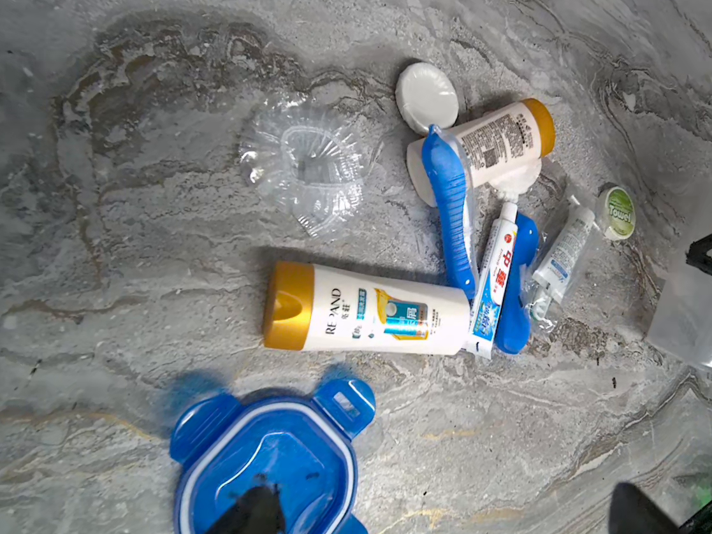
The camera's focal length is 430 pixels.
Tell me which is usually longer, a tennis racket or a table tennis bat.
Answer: A tennis racket is usually longer than a table tennis bat.
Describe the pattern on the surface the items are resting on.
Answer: It has a grey marbled pattern with wavy streaks and brownish veins.
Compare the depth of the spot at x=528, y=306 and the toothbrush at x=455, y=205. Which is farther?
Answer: spot at x=528, y=306
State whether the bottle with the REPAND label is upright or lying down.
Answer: Lying on its side
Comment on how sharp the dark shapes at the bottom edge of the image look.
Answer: They look blurry and out of focus.
